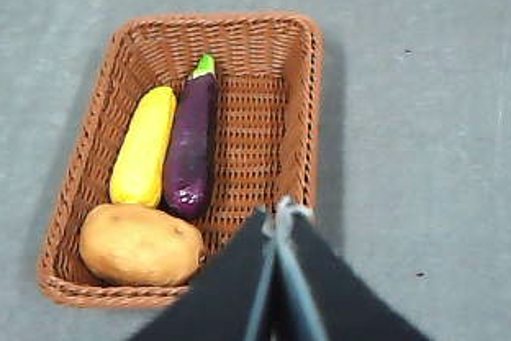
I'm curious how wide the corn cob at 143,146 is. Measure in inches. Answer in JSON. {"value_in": 1.4}
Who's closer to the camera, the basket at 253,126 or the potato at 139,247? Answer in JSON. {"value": "potato"}
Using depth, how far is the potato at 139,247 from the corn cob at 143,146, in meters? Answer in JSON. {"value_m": 0.098}
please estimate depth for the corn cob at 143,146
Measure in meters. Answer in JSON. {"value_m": 0.587}
